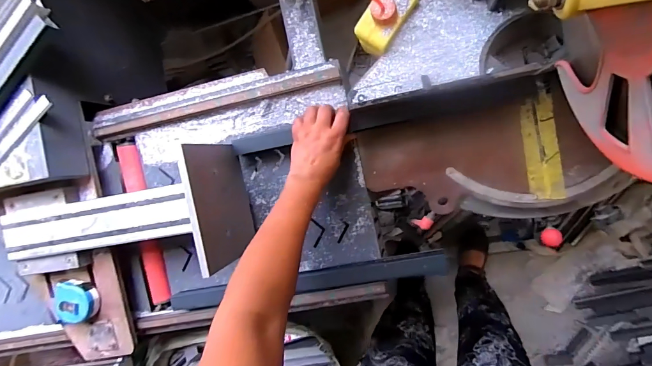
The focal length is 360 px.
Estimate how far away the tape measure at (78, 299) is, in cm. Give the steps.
Opposite edges: (51, 302), (99, 302)
Real size ≈ 8.6 cm
Size in the image = 99 − 51 = 48 px
Depth = focal length × real size ÷ size in the image = 360 × 8.6 ÷ 48 = 64.5 cm
